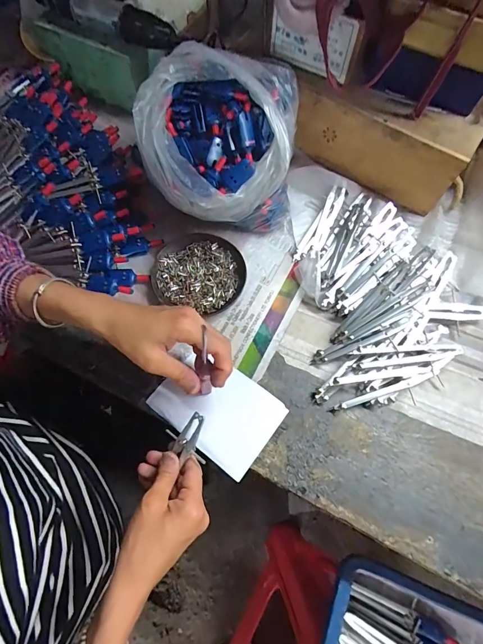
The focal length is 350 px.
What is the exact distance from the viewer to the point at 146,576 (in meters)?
0.291

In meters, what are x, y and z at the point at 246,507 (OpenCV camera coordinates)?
(0.012, 0.474, 0.899)

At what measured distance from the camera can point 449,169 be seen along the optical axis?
1.397ft

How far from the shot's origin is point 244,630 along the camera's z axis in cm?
71.7

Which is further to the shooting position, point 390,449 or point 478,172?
point 478,172

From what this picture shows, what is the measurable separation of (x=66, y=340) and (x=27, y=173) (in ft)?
0.735

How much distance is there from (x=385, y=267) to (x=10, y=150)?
0.510 meters

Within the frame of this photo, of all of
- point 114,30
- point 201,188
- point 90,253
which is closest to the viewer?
point 201,188

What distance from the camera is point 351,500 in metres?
0.369

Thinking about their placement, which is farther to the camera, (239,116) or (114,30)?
(114,30)

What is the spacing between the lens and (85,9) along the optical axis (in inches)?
17.73

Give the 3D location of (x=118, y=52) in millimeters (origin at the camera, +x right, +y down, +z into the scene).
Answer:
(-164, -359, 470)

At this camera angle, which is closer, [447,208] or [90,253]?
[90,253]

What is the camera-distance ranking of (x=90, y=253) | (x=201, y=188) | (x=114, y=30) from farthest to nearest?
(x=114, y=30) > (x=90, y=253) > (x=201, y=188)

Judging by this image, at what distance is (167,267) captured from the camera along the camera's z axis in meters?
0.451

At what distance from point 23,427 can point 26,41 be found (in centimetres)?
57.5

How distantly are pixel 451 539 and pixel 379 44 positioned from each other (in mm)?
537

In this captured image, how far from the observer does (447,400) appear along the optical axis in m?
0.408

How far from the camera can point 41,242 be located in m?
0.434

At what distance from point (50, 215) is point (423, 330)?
1.554 ft

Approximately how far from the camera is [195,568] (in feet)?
2.869

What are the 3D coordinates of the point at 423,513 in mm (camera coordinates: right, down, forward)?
(189, 199, 365)

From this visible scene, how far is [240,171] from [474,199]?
0.334 meters
